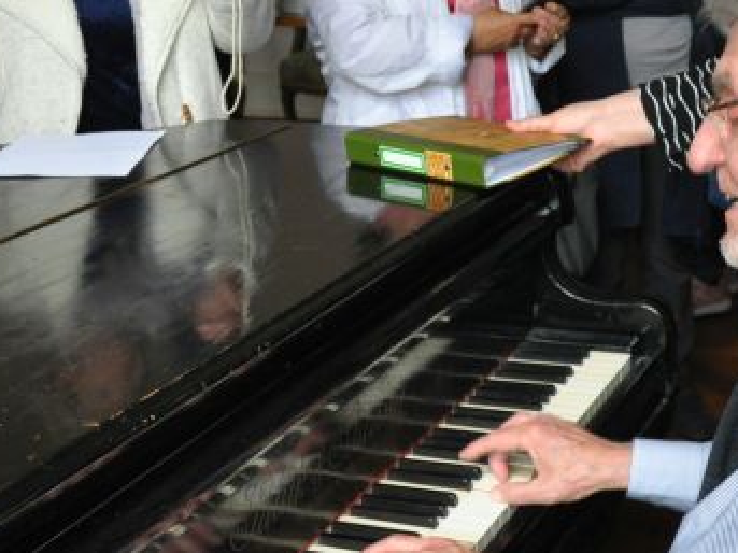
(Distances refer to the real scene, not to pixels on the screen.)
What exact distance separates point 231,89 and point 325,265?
1.47m

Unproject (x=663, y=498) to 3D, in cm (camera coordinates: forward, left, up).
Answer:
(181, -34, -25)

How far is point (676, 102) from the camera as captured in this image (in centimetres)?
226

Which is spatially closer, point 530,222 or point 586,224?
point 530,222

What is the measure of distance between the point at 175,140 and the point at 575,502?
103 centimetres

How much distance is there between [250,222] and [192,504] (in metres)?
0.67

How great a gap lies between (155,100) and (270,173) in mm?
662

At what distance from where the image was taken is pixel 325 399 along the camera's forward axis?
168cm

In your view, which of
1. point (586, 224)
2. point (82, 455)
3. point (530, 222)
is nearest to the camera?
point (82, 455)

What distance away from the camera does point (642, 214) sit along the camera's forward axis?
13.9ft

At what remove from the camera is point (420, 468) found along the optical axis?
1852 millimetres

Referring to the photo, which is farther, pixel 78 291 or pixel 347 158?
pixel 347 158

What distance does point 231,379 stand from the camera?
151cm

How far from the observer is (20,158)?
8.29 ft

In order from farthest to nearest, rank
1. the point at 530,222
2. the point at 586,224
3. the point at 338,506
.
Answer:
the point at 586,224 > the point at 530,222 > the point at 338,506

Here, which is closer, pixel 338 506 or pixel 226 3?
pixel 338 506

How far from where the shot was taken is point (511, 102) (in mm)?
3589

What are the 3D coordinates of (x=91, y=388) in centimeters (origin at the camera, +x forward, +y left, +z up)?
(145, 25, -10)

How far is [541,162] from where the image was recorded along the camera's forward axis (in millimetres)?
2189

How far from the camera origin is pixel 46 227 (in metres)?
2.09

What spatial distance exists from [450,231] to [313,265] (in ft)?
0.84

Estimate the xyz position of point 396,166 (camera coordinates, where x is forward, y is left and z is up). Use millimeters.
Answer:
(2301, -41, 161)

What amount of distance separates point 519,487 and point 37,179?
3.25 feet
